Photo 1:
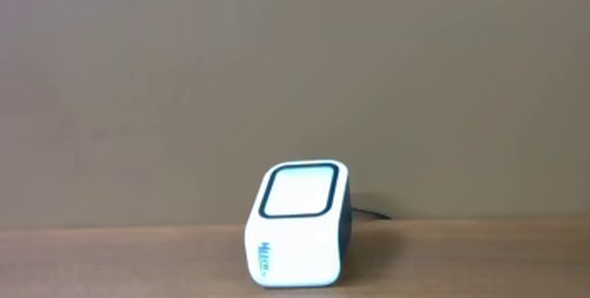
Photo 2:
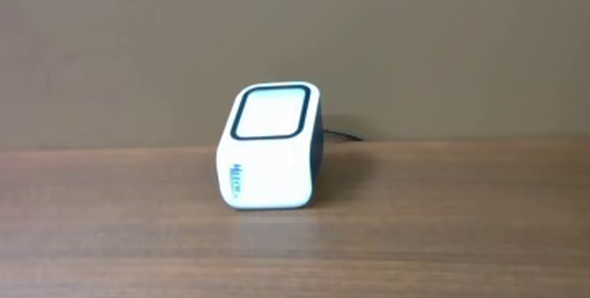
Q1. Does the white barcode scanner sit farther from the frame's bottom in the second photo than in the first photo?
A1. yes

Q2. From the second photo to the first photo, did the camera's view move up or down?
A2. up

